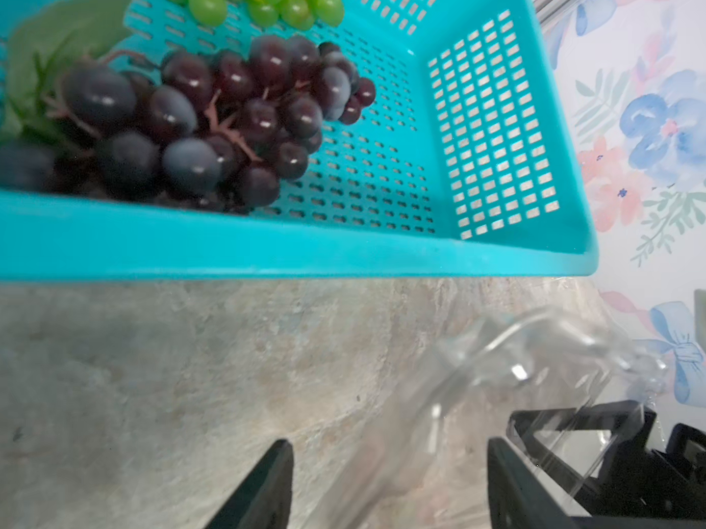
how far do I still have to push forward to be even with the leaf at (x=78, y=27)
It's 6.5 centimeters.
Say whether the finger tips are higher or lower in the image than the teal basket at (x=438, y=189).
In the image, the finger tips appear lower than the teal basket at (x=438, y=189).
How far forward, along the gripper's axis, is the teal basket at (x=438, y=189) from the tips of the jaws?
Around 23.0 centimeters forward.
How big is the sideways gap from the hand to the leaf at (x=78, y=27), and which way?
It's 9.9 centimeters to the left.
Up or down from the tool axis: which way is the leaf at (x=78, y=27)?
Go up.
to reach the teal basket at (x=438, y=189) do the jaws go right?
yep
